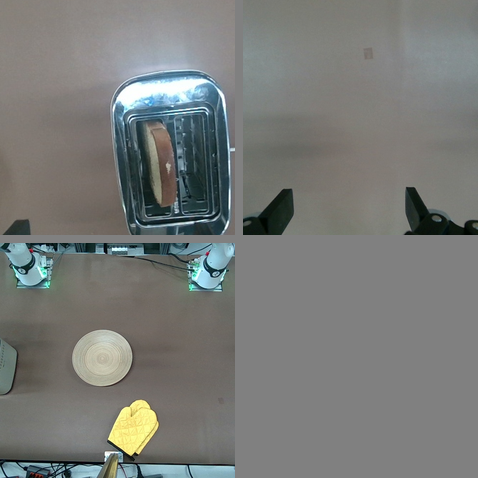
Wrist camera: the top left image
[request] How much should the claw move across and up or down to aim at the bread at <162, 161>?
[A] 1.8 inches right; 0.1 inches up
[B] 1.8 inches left; 0.1 inches up
[reply] [A]
[request] pointing at the chrome-topped toaster at <171, 90>: required horizontal and vertical move
[A] 2.5 inches left; 3.3 inches down
[B] 2.5 inches right; 3.3 inches up
[C] 2.5 inches right; 3.3 inches down
[D] 2.5 inches left; 3.3 inches up
[reply] [B]
[request] Would the gripper still be short of the chrome-topped toaster at <171, 90> after advancing 10 inches in the direction it points?
[A] No
[B] Yes
[reply] [A]
[request] find the forward offset of the bread at <162, 161> from the fingertips along the tool axis
[A] 3.7 inches
[B] 6.3 inches
[reply] [B]
